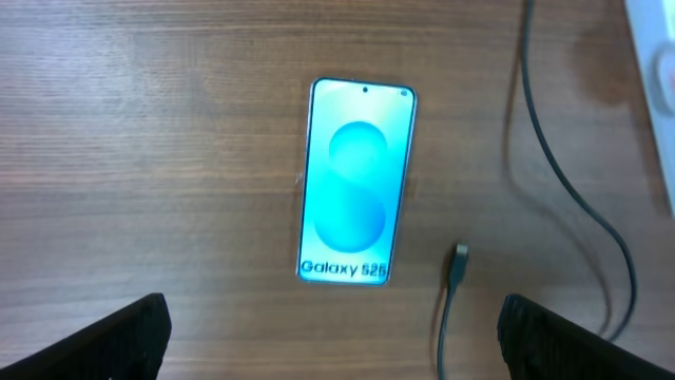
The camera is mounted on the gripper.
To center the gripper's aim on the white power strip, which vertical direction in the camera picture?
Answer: Up
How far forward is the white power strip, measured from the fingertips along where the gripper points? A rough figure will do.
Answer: Approx. 17 cm
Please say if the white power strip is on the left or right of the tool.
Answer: Right
